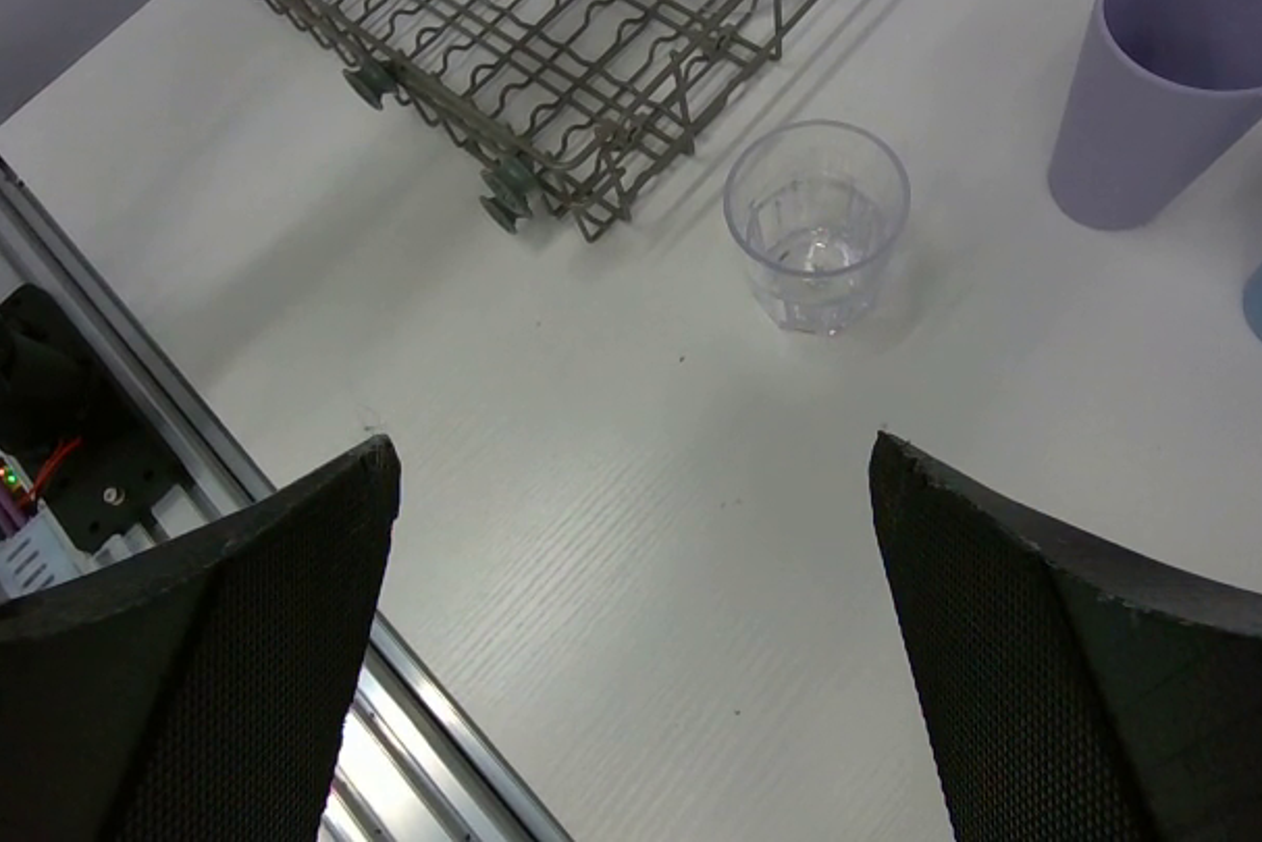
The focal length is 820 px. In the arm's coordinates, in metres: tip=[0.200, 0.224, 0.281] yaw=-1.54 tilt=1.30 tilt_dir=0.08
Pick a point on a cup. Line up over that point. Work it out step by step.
Cup: pixel (1196, 42)
Going straight down, the gripper lands at: (737, 615)
Offset right in the image ≈ 0.231 m
Offset up in the image ≈ 0.235 m
Image right, in the arm's axes = (cos(yaw), sin(yaw)) = (cos(-1.54), sin(-1.54)) = (0.031, -1.000)
Image up, in the arm's axes = (-sin(yaw), cos(yaw)) = (1.000, 0.031)
Move = offset right × image right + offset up × image up = 0.231 × (0.031, -1.000) + 0.235 × (1.000, 0.031) = (0.242, -0.224) m
Goal = tip + move = (0.200, 0.224) + (0.242, -0.224) = (0.442, 0.000) m
Length of the move = √(0.242² + (-0.224)²) = 0.330 m
Lined up already (within 0.02 m)? 0.330 ≥ 0.02, so no
